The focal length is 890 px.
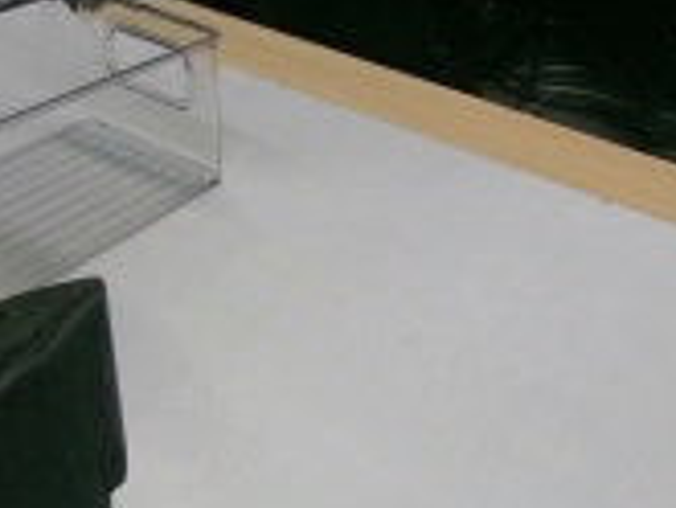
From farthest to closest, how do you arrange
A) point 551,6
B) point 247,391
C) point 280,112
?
1. point 551,6
2. point 280,112
3. point 247,391

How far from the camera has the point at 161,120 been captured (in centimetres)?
41.7

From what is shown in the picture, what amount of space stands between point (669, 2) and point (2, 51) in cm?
143.6

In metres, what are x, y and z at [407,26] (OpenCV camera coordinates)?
(0.136, -0.433, 1.694)

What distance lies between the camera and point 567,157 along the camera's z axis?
49.3 cm

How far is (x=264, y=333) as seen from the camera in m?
0.341

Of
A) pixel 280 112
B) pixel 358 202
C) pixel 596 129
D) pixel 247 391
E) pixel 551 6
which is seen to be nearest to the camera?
pixel 247 391

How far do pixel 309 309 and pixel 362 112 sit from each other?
20.5 cm

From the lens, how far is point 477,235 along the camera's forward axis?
0.397 meters

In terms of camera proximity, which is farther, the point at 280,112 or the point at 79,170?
the point at 280,112

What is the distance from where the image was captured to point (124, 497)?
0.281m

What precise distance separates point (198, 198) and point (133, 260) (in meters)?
0.052

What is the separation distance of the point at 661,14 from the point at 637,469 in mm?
1584

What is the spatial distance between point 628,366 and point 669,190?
17.2 centimetres

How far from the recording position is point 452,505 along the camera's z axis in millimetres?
275

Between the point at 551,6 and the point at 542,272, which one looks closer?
the point at 542,272

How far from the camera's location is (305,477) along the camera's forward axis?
286 mm

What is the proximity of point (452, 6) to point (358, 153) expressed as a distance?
147.7 cm

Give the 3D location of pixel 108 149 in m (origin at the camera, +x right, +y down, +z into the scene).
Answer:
(-0.108, -0.050, 0.447)

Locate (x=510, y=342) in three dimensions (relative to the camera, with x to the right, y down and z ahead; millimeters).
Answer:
(67, 34, 338)

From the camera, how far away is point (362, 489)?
0.282 metres

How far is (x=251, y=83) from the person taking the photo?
0.513 metres

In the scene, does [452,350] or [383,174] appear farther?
[383,174]
